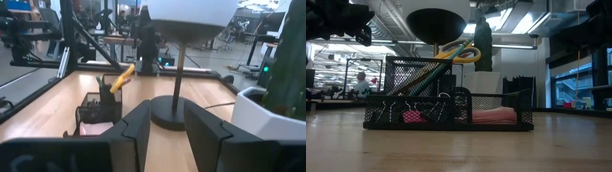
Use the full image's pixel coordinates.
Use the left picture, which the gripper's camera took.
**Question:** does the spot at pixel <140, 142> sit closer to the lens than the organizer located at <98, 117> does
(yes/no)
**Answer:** Yes.

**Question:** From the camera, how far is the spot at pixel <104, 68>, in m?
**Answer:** Approx. 0.773 m.

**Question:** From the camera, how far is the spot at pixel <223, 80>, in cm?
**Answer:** Approx. 75.6 cm.

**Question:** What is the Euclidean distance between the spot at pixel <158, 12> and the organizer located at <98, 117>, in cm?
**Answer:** Approx. 26.7 cm.

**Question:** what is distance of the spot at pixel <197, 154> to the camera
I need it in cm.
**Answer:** Approx. 8.3 cm.

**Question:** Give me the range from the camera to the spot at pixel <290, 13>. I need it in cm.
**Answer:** Approx. 23.1 cm.

